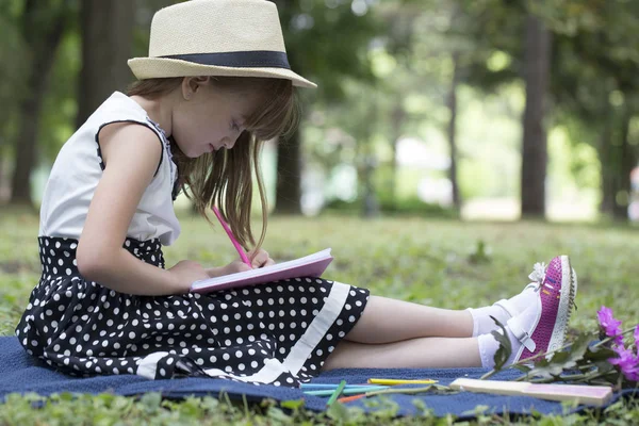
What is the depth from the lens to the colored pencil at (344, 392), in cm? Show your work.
Edge pixels: (305, 393), (388, 388)
Physical span parallel to the image plane ≈ 22.7 cm
Apparent span = √((388 - 305)² + (393 - 388)²) = 83 px
Focal length ≈ 780 px
Depth = focal length × physical span / apparent span = 780 × 22.7 / 83 = 213.3 cm
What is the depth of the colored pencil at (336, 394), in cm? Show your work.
Edge pixels: (345, 381), (328, 406)
Physical span parallel to the image plane ≈ 8.0 cm
Apparent span = √((345 - 328)² + (406 - 381)²) = 30 px
Depth = focal length × physical span / apparent span = 780 × 8.0 / 30 = 208.0 cm
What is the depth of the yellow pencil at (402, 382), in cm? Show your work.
Edge pixels: (367, 381), (436, 382)
Physical span parallel to the image plane ≈ 19.5 cm
Apparent span = √((436 - 367)² + (382 - 381)²) = 69 px
Depth = focal length × physical span / apparent span = 780 × 19.5 / 69 = 220.4 cm
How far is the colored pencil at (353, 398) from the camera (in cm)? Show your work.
Edge pixels: (338, 400), (365, 396)
Physical span parallel to the image plane ≈ 7.3 cm
Apparent span = √((365 - 338)² + (400 - 396)²) = 27 px
Depth = focal length × physical span / apparent span = 780 × 7.3 / 27 = 210.9 cm
